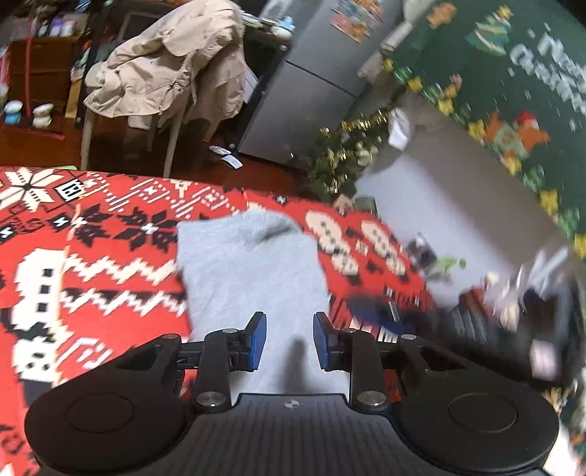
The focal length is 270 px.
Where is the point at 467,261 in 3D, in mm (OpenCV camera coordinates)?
(701, 24, 936)

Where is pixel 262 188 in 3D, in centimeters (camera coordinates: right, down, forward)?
(-16.1, -35.1, 137.4)

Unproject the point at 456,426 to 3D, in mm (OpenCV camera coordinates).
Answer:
(36, 38, 44)

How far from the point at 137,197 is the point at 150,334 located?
17.2 cm

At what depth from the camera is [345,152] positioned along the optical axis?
1318mm

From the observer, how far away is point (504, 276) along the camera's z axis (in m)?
0.804

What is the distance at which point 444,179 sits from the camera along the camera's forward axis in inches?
40.72

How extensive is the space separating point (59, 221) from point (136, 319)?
140 millimetres

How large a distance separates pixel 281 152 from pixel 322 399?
1638mm

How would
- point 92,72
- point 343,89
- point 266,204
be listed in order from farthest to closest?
point 343,89 → point 92,72 → point 266,204

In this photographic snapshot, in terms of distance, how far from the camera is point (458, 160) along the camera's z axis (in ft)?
3.168

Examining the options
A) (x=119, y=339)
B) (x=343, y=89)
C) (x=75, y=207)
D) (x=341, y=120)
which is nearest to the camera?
(x=119, y=339)

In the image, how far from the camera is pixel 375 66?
1077 millimetres

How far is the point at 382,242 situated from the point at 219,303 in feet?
1.208

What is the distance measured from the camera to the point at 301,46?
107.2 centimetres

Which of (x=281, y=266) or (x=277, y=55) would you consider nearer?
(x=281, y=266)

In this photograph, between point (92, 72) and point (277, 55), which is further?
point (277, 55)

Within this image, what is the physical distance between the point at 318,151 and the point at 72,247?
1.451 metres

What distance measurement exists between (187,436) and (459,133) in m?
1.302

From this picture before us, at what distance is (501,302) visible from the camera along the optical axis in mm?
573

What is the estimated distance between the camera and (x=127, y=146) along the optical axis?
3.629ft

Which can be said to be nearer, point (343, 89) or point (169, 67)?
point (169, 67)

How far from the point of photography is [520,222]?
2.475ft
